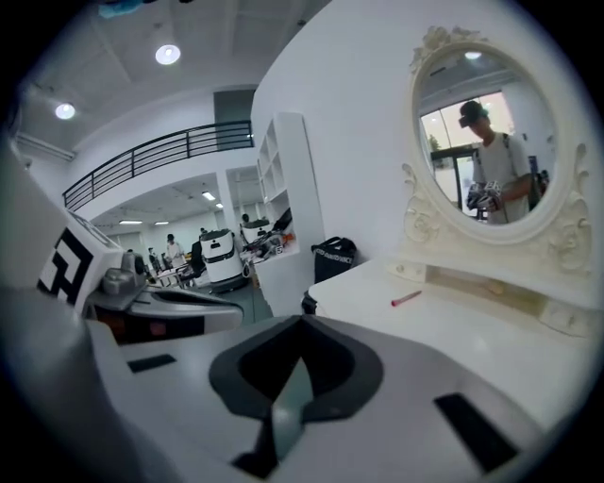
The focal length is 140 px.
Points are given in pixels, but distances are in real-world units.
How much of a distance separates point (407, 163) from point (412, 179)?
65mm

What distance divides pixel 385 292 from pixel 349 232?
54.1cm

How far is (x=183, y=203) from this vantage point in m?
3.434

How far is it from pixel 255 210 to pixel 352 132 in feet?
12.962

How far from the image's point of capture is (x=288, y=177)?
1.003 m

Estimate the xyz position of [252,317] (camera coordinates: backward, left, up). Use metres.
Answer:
(-1.545, 0.617, -0.862)

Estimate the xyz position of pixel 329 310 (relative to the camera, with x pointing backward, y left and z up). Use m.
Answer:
(-0.415, -0.080, -0.203)

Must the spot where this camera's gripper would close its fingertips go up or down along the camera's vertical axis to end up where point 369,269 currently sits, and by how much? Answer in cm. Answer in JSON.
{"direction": "down", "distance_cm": 5.4}

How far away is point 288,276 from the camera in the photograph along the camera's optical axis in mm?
1130

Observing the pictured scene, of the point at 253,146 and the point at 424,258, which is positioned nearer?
the point at 424,258

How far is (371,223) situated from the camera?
0.716m

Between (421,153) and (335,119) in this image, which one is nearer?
(421,153)

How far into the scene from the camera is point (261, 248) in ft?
3.930

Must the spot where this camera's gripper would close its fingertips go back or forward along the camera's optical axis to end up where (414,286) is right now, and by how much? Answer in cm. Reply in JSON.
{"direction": "forward", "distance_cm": 29.7}

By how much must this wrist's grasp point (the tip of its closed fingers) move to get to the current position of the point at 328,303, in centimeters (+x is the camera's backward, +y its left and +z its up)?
(-34.3, -9.0, -13.9)

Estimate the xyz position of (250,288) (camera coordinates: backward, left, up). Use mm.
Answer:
(-2297, 915, -731)

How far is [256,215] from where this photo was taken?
13.651 feet

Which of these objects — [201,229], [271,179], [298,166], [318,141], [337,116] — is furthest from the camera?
[201,229]

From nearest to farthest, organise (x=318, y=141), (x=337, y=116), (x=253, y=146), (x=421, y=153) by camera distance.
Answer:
1. (x=421, y=153)
2. (x=337, y=116)
3. (x=318, y=141)
4. (x=253, y=146)

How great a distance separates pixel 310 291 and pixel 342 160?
0.755 metres

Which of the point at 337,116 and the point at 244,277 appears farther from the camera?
the point at 244,277

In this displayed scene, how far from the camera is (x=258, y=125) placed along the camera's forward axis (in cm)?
211.1

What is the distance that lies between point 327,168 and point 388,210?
1.787 ft

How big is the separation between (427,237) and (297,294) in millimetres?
1015

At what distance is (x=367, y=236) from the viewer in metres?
0.768

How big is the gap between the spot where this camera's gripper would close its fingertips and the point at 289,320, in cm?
1.1

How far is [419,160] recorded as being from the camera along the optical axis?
1.240 ft
